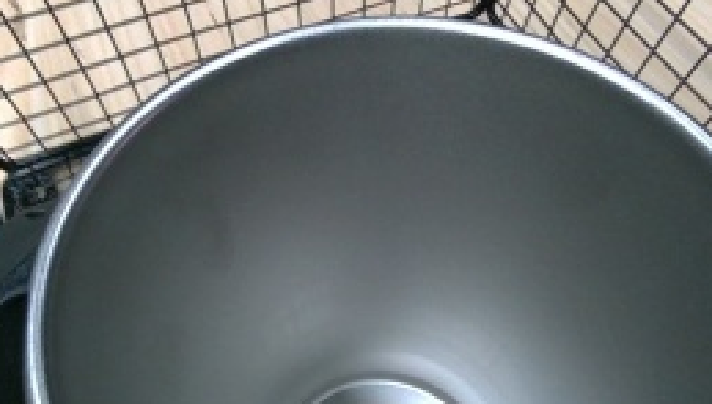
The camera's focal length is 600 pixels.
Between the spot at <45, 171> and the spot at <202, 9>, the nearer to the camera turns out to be the spot at <45, 171>.
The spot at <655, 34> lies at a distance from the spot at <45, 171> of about 25 centimeters.
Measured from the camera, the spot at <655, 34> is 26 centimeters away.
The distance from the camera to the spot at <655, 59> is 25 centimeters.
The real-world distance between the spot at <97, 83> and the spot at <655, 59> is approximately 22 centimeters.
